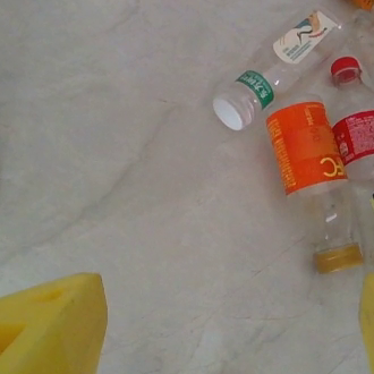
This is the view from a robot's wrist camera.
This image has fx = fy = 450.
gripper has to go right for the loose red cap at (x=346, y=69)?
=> Yes
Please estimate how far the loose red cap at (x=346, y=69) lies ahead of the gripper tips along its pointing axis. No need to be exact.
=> 0.39 m
